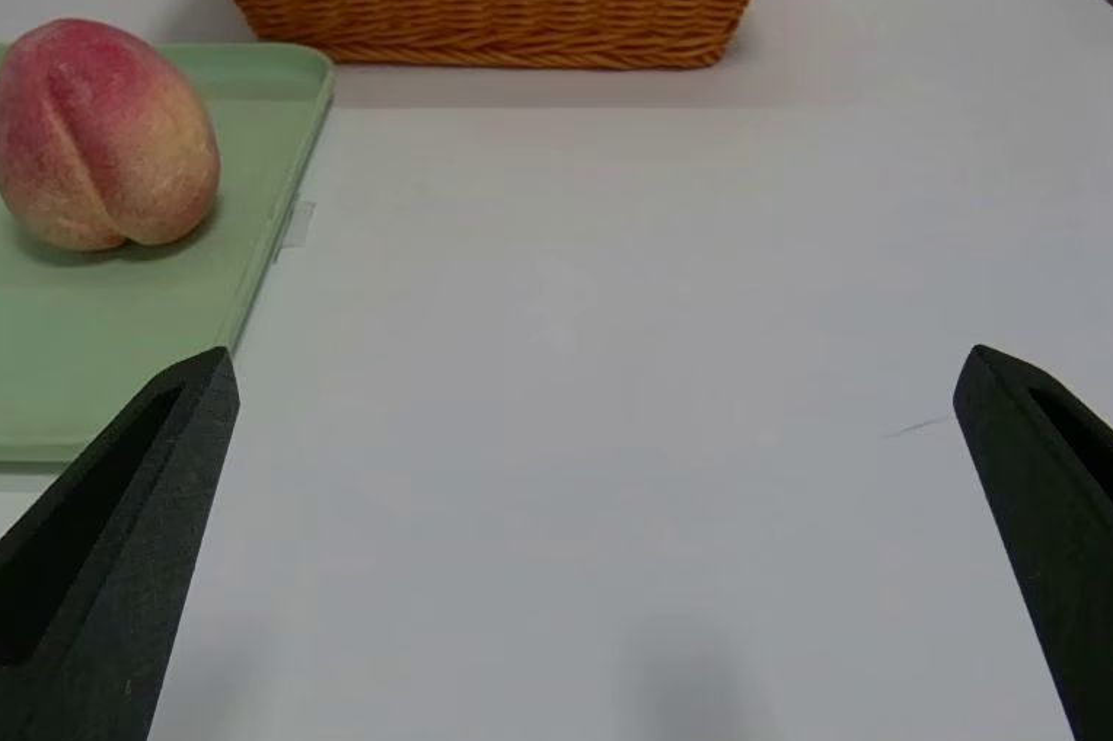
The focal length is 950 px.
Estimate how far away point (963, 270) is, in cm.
32.8
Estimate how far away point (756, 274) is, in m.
0.33
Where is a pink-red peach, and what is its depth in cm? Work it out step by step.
Location: (101, 133)
Edges: (101, 24), (101, 252)
Apparent size = 252 − 24 = 228 px
Physical size ≈ 7.2 cm
Distance from the camera = focal length × physical size / apparent size = 950 × 7.2 / 228 = 30.0 cm
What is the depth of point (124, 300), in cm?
31.1
